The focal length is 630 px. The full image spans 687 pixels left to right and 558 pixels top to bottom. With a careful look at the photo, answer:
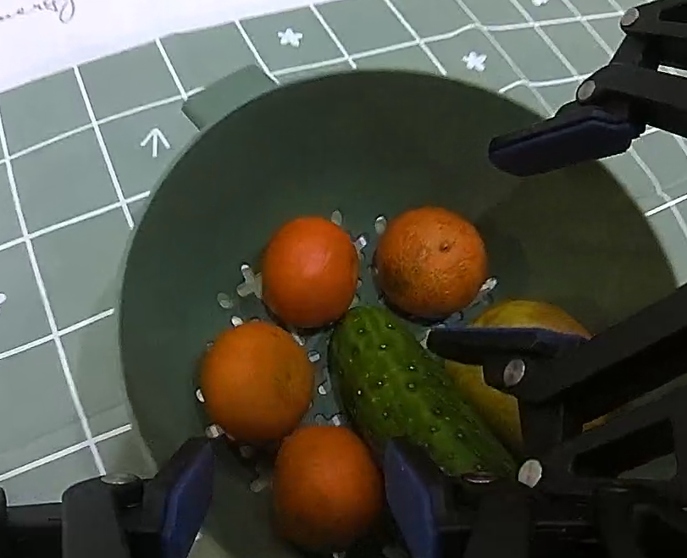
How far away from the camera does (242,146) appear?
0.221 m

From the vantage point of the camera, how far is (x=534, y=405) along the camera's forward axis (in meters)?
0.146

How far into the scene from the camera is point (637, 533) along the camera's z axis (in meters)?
0.085

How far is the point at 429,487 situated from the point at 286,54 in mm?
277

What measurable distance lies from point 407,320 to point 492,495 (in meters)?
0.172

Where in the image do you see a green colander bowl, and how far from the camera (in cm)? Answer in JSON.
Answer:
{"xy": [575, 210], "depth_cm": 24.4}

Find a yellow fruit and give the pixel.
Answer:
(541, 320)

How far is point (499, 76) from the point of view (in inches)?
13.78

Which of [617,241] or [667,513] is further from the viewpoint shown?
[617,241]

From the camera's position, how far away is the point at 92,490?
95 mm

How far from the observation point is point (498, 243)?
27.2cm

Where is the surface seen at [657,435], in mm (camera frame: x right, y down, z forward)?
(63, 30, 112)

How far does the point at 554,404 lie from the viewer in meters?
0.142

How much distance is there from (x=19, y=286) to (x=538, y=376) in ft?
0.707

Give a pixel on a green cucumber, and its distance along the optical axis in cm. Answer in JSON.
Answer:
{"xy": [406, 392], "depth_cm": 20.3}

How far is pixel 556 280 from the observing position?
261mm

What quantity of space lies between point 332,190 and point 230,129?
2.70 inches

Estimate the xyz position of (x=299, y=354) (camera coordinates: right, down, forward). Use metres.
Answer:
(-0.016, 0.027, 0.229)

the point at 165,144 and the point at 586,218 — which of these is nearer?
the point at 586,218

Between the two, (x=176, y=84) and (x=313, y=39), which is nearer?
(x=176, y=84)
